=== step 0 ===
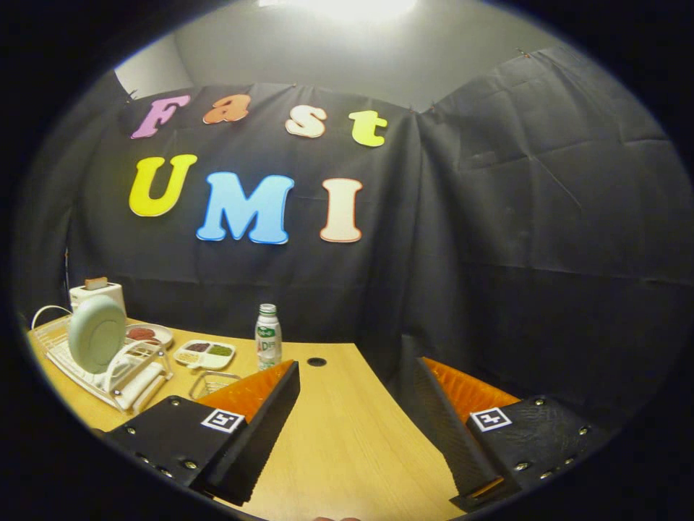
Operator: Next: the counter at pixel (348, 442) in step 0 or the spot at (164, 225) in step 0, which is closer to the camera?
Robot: The counter at pixel (348, 442) in step 0 is closer.
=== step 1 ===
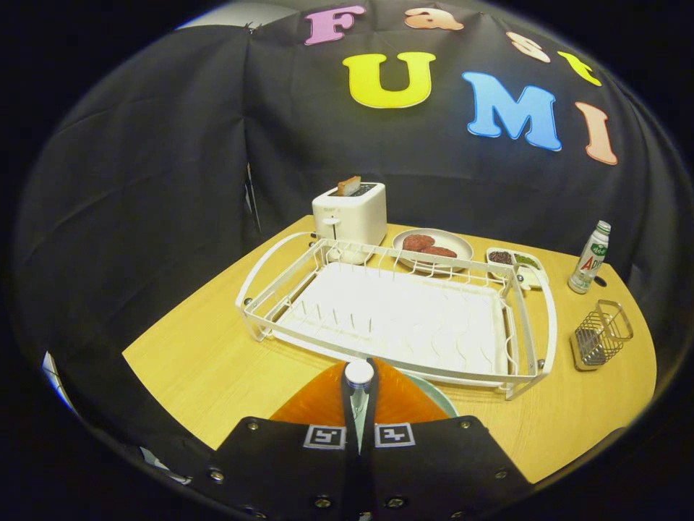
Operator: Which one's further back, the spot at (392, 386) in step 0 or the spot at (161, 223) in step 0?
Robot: The spot at (392, 386) in step 0 is the more distant one.
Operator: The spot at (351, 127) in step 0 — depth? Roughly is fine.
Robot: About 1.01 m.
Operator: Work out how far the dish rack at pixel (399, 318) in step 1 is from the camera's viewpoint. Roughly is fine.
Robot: Roughly 0.35 m from the viewpoint.
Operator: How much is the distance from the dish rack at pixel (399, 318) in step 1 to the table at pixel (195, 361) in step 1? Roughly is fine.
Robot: Approximately 0.33 m.
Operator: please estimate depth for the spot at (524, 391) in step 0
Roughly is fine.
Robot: That's 0.39 m.
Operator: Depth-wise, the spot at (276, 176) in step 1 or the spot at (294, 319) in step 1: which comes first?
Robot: The spot at (294, 319) in step 1 is in front.
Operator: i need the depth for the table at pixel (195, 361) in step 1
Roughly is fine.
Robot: Around 0.27 m.
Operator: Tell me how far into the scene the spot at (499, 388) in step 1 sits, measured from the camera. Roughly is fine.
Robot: It's about 0.20 m away.
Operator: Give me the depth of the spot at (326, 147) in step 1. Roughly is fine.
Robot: The camera is 0.76 m from the spot at (326, 147) in step 1.
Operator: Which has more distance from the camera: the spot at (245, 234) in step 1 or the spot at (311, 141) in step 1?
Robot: The spot at (245, 234) in step 1 is the more distant one.
